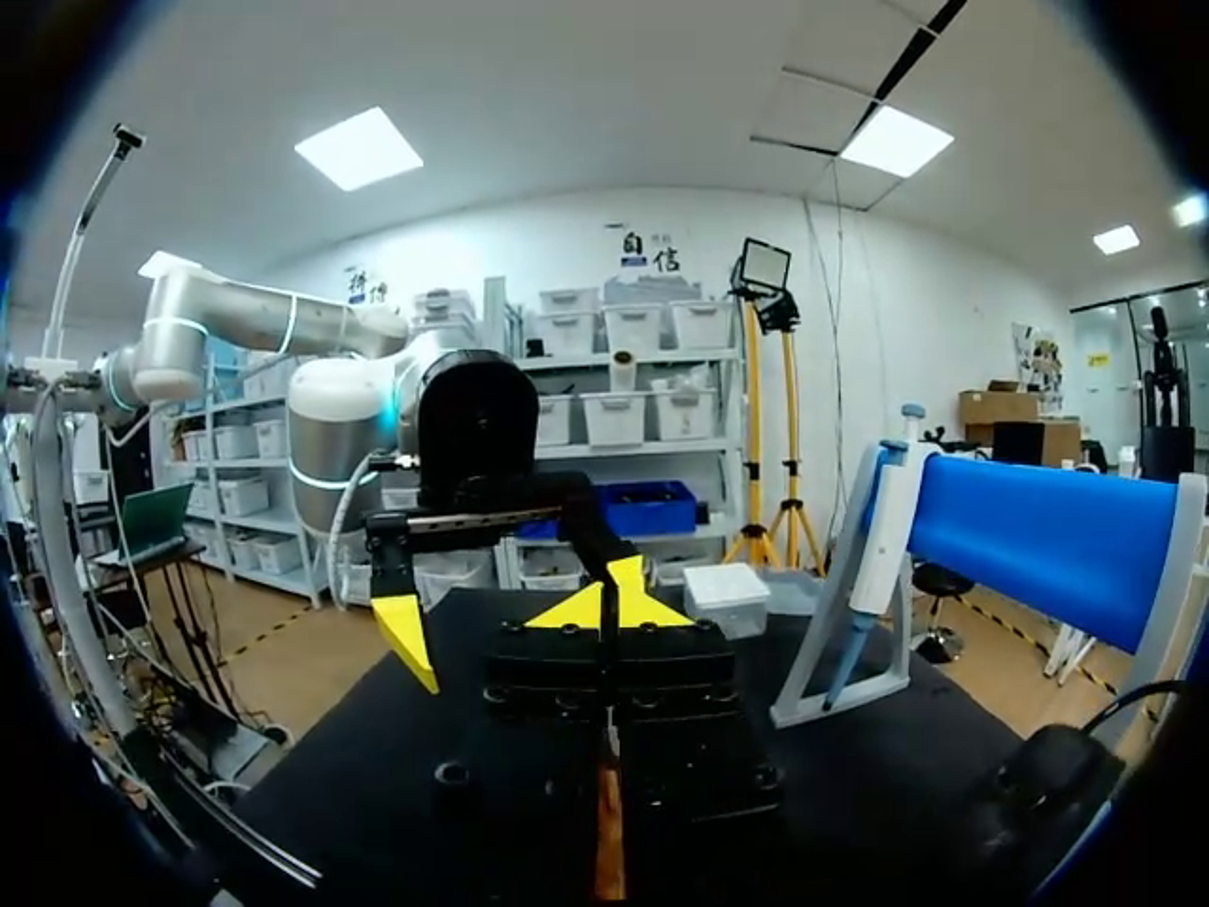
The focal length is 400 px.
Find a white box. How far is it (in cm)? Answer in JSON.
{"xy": [614, 416], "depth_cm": 173.6}
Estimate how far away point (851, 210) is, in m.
2.265
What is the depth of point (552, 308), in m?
1.897
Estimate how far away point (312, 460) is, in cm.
27.7
